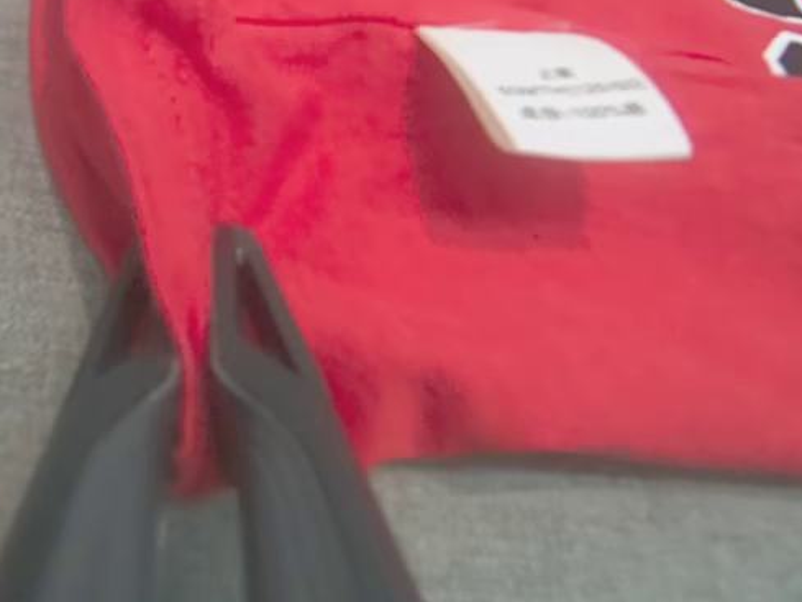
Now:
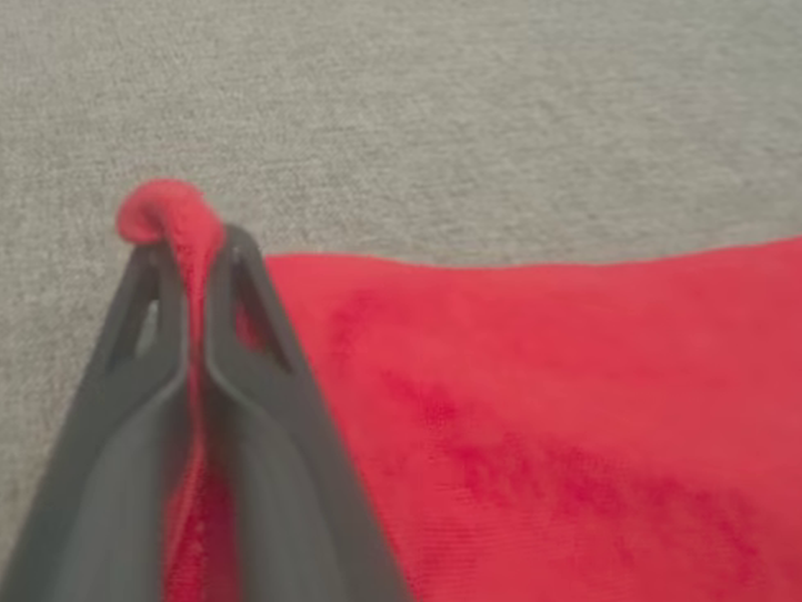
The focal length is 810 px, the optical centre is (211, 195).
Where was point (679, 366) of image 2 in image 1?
out of view
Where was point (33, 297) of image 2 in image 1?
out of view
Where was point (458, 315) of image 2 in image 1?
out of view
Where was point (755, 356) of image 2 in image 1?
out of view
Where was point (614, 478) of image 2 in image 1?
out of view
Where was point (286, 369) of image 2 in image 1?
on the gripper
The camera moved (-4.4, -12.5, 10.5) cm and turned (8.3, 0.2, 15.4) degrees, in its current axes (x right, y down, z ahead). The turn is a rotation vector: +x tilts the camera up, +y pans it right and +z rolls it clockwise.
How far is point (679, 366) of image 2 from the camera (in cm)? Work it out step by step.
Same point in image 1: out of view, so can't triangulate
Depth by eye: about 12.0 cm
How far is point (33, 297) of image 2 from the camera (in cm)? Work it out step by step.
Same point in image 1: out of view, so can't triangulate
Depth by eye: about 12.5 cm
